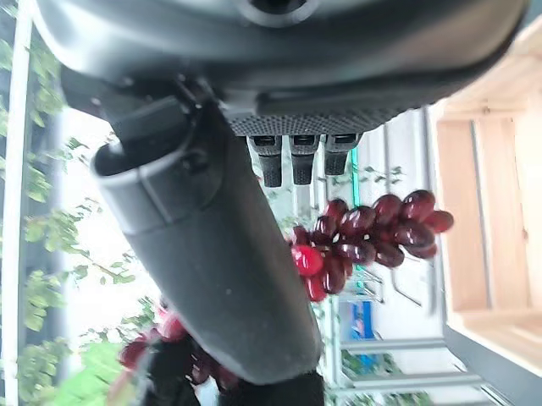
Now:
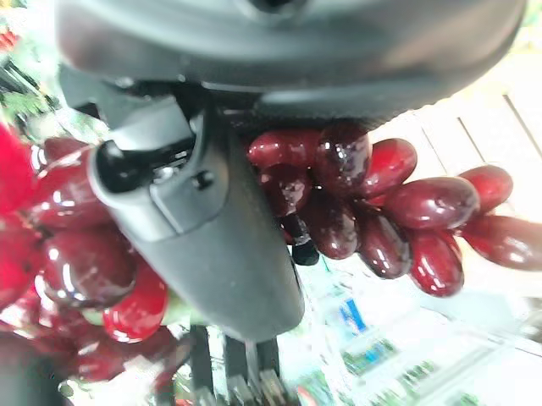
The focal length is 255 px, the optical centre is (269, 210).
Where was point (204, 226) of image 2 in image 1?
moved
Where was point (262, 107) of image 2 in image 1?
on the gripper
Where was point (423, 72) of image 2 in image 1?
on the gripper
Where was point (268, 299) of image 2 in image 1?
moved
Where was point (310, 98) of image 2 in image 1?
moved
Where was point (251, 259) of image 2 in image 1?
moved
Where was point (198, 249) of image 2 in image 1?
moved
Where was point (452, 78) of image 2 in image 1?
on the gripper
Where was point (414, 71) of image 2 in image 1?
on the gripper
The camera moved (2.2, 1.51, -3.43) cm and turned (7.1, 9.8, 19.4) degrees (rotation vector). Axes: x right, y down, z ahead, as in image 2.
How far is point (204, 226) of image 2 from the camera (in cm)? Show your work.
Same point in image 1: it moved, so can't triangulate
Estimated depth ≈ 5.5 cm
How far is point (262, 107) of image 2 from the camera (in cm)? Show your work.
Same point in image 1: it moves with the camera, so can't triangulate
Estimated depth ≈ 5.8 cm
